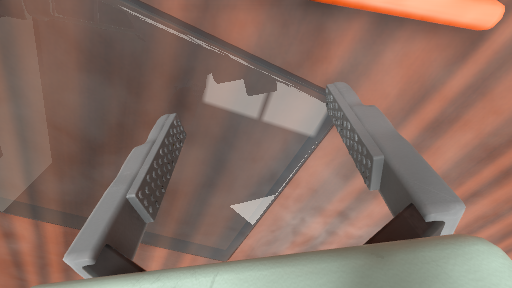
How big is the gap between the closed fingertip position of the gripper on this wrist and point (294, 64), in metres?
0.04

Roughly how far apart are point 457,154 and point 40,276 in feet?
1.44

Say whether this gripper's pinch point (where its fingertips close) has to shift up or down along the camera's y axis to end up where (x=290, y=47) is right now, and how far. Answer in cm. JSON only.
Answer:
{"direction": "up", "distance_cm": 3.4}

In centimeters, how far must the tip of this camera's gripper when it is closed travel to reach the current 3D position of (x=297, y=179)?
8.1

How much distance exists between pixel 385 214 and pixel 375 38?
15.9cm

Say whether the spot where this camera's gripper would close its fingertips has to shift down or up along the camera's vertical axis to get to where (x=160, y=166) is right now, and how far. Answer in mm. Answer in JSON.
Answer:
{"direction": "down", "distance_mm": 28}

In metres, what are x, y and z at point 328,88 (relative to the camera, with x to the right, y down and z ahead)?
(0.036, -0.028, 0.121)

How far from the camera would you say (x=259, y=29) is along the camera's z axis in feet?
0.41

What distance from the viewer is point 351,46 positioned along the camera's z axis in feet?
0.42

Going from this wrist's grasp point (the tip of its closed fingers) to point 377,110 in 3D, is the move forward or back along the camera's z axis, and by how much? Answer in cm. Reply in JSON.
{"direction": "back", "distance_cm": 3.8}

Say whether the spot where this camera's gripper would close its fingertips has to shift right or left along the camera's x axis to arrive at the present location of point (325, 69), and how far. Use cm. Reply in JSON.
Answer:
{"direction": "right", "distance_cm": 4.2}

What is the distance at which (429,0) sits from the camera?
4.17 inches

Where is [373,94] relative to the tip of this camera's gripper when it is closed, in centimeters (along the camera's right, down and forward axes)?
(7.4, -1.2, 1.3)

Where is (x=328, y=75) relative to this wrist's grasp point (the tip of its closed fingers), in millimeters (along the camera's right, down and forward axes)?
(44, -21, 6)

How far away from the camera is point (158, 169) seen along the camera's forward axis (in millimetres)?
103

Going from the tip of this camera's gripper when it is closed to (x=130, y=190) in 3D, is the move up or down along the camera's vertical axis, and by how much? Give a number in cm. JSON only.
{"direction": "down", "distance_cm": 3.5}

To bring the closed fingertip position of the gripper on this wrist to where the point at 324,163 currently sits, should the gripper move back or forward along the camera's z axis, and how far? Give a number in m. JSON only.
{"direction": "forward", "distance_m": 0.046}

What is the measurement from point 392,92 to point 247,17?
3.77 inches

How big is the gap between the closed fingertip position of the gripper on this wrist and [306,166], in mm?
72

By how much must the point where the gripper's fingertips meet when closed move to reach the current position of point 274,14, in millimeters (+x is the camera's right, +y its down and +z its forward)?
(11, -46, -14)
